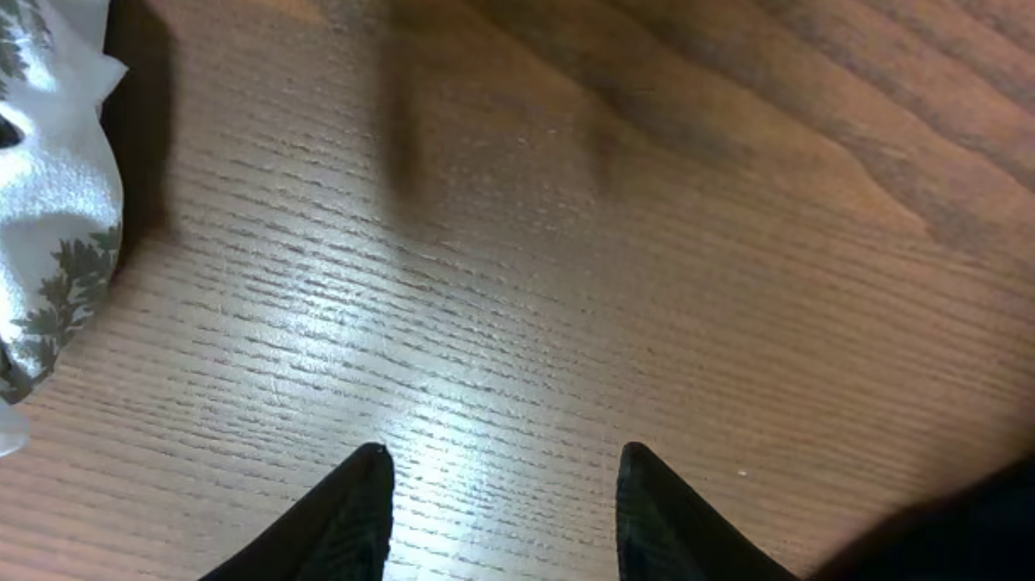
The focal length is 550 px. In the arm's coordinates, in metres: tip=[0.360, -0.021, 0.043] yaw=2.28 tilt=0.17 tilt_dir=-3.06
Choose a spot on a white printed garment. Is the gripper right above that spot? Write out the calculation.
White printed garment: pixel (33, 225)
Spot straight below the gripper: (471, 338)
Error right in the image ≈ -0.079 m
Error up in the image ≈ 0.040 m
Image right, in the arm's axes = (cos(yaw), sin(yaw)) = (cos(2.28), sin(2.28)) = (-0.651, 0.759)
Image up, in the arm's axes = (-sin(yaw), cos(yaw)) = (-0.759, -0.651)
Move = error right × image right + error up × image up = -0.079 × (-0.651, 0.759) + 0.040 × (-0.759, -0.651) = (0.021, -0.086) m
Goal = tip + move = (0.360, -0.021) + (0.021, -0.086) = (0.381, -0.107) m
Length of the move = √(0.021² + (-0.086)²) = 0.089 m
Lined up (within 0.02 m)? 0.089 ≥ 0.02, so no
